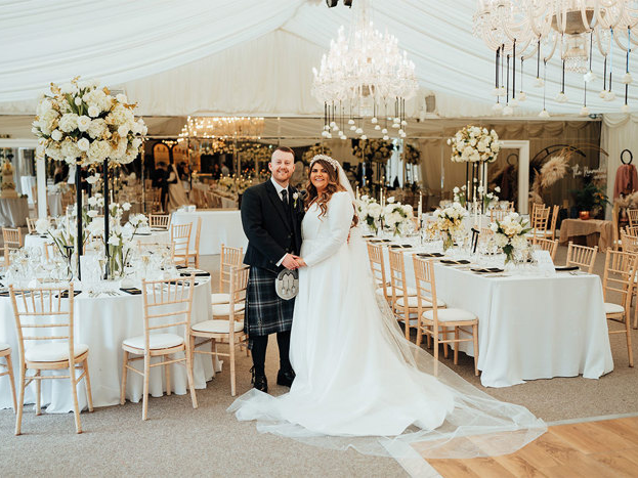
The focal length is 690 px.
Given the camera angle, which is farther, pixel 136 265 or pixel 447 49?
pixel 447 49

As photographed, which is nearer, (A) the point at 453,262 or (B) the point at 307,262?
(B) the point at 307,262

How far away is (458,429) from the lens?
4.46 meters

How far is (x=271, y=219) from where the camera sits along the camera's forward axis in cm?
525

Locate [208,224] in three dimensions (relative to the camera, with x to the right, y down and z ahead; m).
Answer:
(-2.31, -0.30, 14.33)

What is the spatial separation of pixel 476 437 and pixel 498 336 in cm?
145

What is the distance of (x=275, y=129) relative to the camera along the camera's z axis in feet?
51.2

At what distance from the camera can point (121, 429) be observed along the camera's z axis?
463cm

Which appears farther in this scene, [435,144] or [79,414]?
[435,144]

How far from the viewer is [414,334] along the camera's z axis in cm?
744

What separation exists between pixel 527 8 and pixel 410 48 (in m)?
6.11

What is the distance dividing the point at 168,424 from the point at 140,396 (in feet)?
1.97

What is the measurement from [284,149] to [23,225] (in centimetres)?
1182

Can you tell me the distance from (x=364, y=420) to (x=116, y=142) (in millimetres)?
2909

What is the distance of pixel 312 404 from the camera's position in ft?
15.6

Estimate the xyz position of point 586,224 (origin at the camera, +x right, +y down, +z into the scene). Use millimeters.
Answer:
(5760, -309, 14845)

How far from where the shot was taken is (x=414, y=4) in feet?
28.4

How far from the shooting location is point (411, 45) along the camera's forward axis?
1110cm

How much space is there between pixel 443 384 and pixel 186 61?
28.6ft

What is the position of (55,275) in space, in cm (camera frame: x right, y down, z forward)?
(-212, 30, 552)

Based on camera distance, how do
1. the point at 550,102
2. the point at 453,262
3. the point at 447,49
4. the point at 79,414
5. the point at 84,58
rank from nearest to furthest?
the point at 79,414, the point at 453,262, the point at 84,58, the point at 447,49, the point at 550,102

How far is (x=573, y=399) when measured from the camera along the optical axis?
17.2 ft

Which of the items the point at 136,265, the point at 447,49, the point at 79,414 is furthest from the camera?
the point at 447,49
